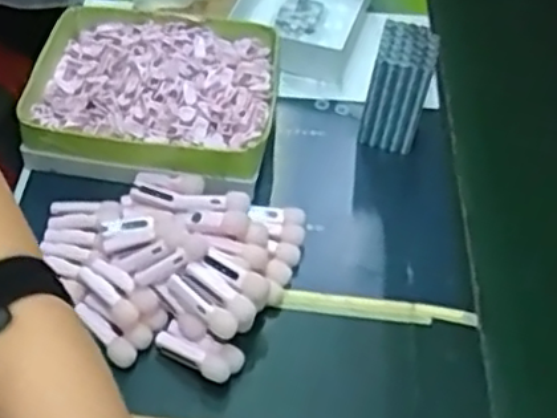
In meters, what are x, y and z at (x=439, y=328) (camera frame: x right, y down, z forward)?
(0.123, 0.091, 0.668)

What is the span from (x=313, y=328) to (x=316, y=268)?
53mm

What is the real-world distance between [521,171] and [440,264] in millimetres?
176

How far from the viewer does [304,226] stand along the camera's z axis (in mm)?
700

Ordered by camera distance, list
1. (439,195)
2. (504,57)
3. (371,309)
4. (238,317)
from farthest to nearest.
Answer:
(504,57) → (439,195) → (371,309) → (238,317)

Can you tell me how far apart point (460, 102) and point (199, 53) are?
0.324 metres

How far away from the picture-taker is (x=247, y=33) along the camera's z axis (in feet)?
2.642

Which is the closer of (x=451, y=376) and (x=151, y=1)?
(x=451, y=376)

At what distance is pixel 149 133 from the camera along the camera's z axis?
718 millimetres

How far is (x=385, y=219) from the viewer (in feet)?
2.557

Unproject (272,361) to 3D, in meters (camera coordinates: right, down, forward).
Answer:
(-0.007, 0.122, 0.672)

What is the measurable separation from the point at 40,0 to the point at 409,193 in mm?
679

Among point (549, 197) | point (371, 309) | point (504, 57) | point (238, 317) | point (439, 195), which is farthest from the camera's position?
point (504, 57)

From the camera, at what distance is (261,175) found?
29.40 inches

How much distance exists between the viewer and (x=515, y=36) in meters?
0.912

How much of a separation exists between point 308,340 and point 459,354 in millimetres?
115

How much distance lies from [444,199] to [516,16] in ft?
0.941

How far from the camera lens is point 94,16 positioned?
821 millimetres

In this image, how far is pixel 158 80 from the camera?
736 mm

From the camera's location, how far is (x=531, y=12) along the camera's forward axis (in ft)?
2.977

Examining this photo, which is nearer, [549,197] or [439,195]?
[439,195]

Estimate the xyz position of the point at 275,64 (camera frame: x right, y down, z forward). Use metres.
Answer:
(-0.003, -0.150, 0.812)
